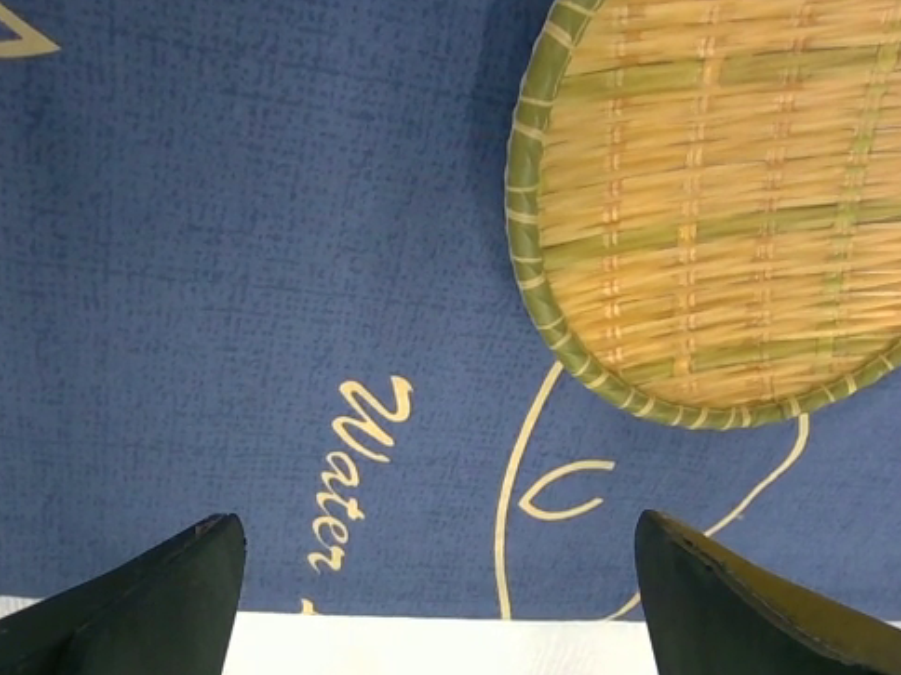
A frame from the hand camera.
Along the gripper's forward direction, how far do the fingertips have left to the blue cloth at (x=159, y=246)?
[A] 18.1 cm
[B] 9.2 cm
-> B
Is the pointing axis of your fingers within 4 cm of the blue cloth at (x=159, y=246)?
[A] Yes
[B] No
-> B
